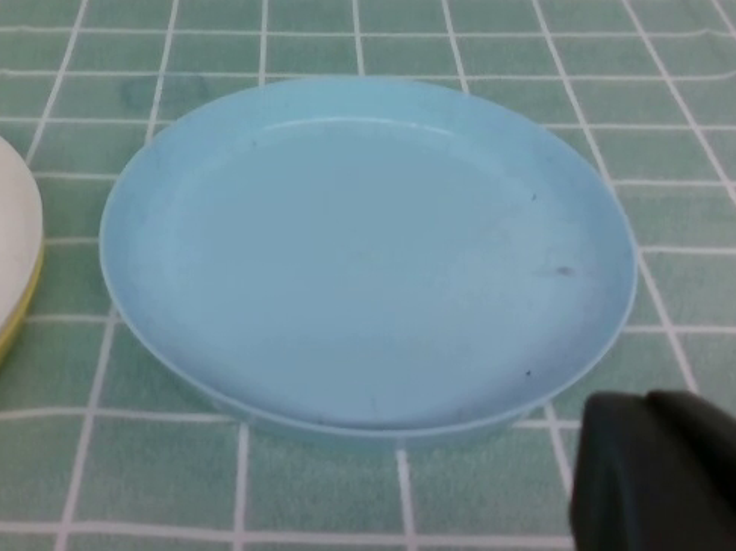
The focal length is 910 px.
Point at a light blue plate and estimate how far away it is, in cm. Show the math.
Pixel: (365, 253)
Opposite edges: (102, 222), (633, 294)
Size in the image = √((633 - 102)² + (294 - 222)²) = 536 px
Actual size ≈ 18.6 cm
Depth = focal length × actual size / size in the image = 910 × 18.6 / 536 = 31.6 cm
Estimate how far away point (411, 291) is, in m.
0.329
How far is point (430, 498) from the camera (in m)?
0.269
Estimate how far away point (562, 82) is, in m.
0.427
